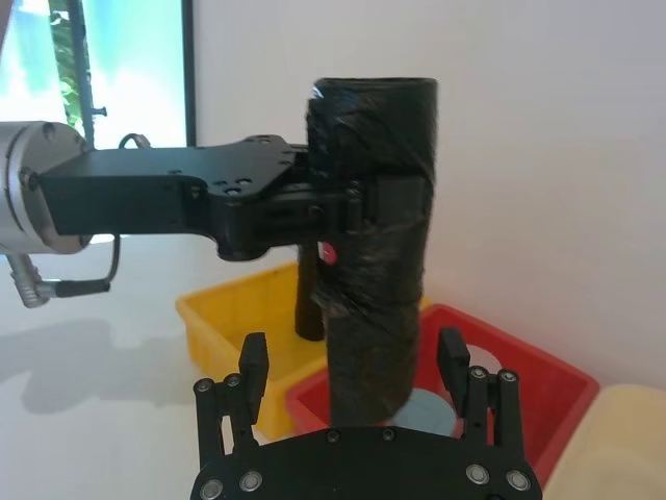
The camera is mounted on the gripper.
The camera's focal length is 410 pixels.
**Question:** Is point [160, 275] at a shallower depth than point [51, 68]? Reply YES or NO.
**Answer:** YES

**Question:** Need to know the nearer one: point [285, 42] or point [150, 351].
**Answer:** Point [150, 351], by the look of it.

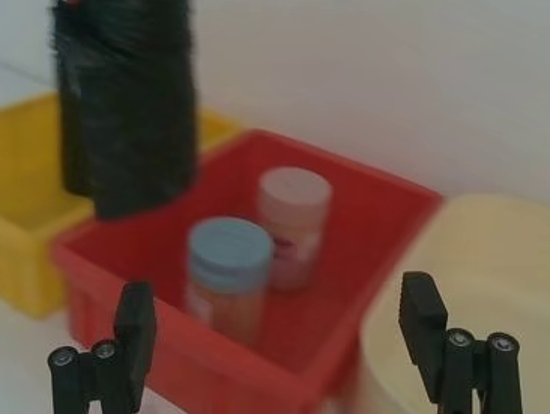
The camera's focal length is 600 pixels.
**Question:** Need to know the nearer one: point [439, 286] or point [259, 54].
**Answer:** Point [439, 286], by the look of it.

